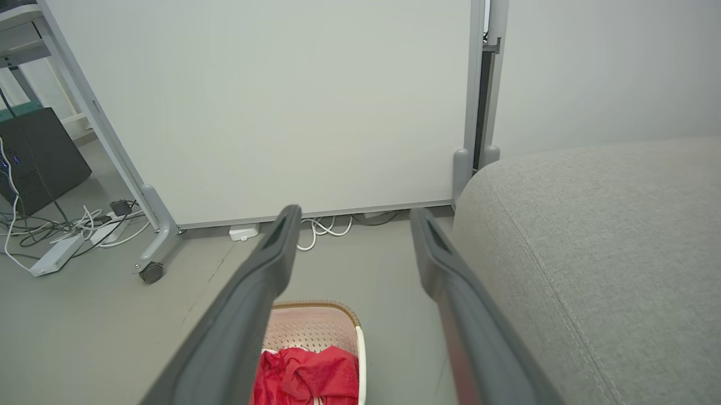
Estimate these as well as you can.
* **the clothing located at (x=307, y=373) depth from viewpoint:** 39 centimetres
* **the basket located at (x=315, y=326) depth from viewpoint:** 51 centimetres
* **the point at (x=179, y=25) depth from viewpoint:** 60 centimetres
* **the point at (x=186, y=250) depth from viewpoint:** 93 centimetres
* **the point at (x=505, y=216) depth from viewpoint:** 35 centimetres
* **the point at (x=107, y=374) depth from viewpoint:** 58 centimetres
